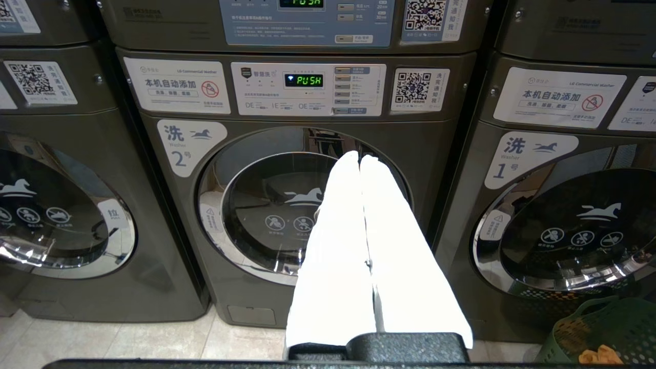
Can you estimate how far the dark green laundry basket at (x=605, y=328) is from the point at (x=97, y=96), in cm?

156.0 centimetres or so.

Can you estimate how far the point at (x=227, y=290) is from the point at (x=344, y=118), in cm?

71.5 centimetres or so.

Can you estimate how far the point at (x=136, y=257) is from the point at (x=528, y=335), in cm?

130.4 centimetres or so.

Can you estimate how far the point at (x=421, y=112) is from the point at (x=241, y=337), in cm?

101.1 centimetres or so.

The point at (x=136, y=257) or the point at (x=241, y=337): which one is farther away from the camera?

The point at (x=241, y=337) sits farther back.

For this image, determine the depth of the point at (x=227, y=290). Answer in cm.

Approximately 108.5 centimetres.

